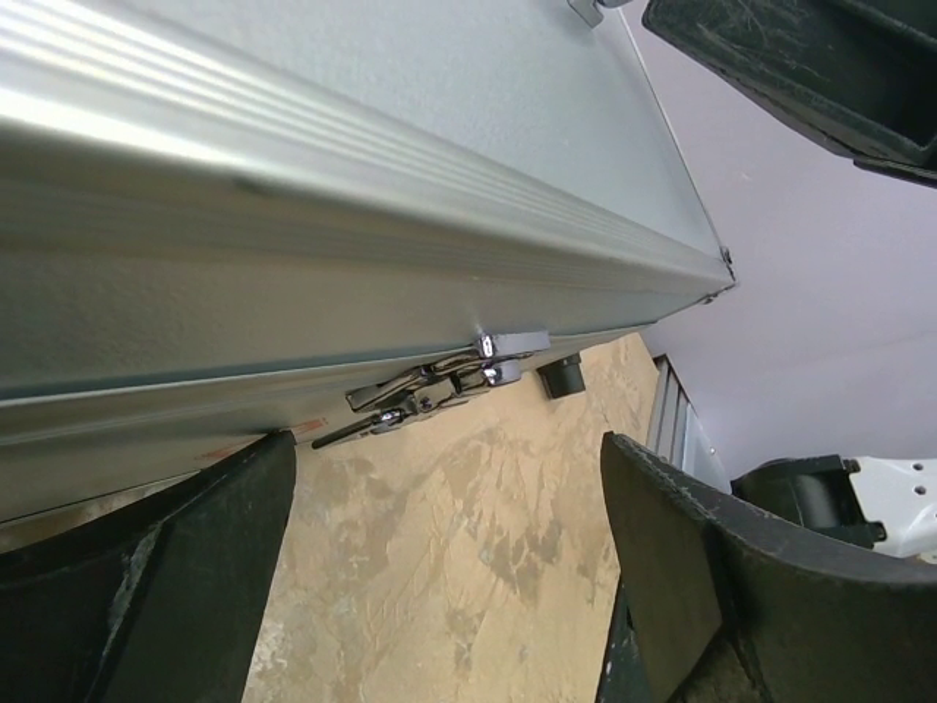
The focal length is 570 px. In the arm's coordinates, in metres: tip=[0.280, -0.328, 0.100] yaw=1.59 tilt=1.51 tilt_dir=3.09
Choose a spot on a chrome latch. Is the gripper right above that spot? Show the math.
Chrome latch: at (492, 369)
Where the gripper would land: (247, 529)
Offset right in the image: about -0.024 m, ignoring height (the point only appears right of the landing spot because of the viewpoint)
Offset up in the image: about -0.004 m
Image right, in the arm's axes = (cos(yaw), sin(yaw)) = (cos(1.59), sin(1.59)) = (-0.019, 1.000)
Image up, in the arm's axes = (-sin(yaw), cos(yaw)) = (-1.000, -0.019)
Move = offset right * image right + offset up * image up = -0.024 * (-0.019, 1.000) + (-0.004) * (-1.000, -0.019) = (0.004, -0.024) m
New position = tip + move = (0.280, -0.328) + (0.004, -0.024) = (0.284, -0.352) m
Length of the move = sqrt(0.004^2 + (-0.024)^2) = 0.024 m
Lined up (within 0.02 m)? 0.024 >= 0.02, so no
